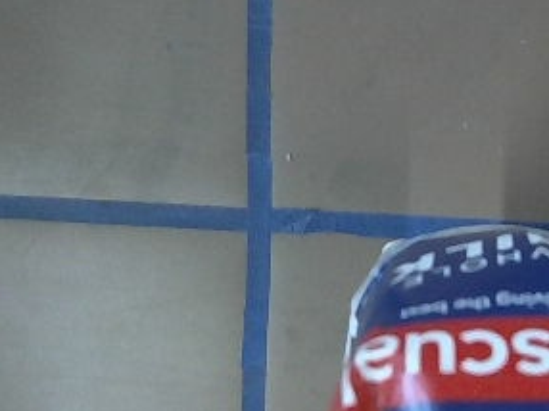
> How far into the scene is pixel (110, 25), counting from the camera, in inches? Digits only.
14.7
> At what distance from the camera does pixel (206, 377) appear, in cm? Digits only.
38.5
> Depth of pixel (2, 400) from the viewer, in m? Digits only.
0.404
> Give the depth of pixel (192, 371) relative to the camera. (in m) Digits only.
0.386
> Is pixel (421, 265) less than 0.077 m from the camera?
No.
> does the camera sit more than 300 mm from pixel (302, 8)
Yes.
